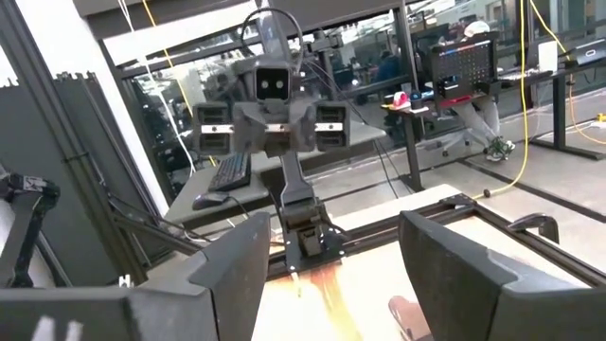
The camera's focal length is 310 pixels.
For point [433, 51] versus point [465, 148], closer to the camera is point [433, 51].
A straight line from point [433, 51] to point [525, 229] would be 6 ft long.
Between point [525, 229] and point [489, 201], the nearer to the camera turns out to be point [525, 229].
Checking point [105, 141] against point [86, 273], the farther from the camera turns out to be point [105, 141].
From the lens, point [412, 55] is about 11 ft away.
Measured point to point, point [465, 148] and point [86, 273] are 12 ft apart.
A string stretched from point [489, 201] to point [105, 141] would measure 11 ft.
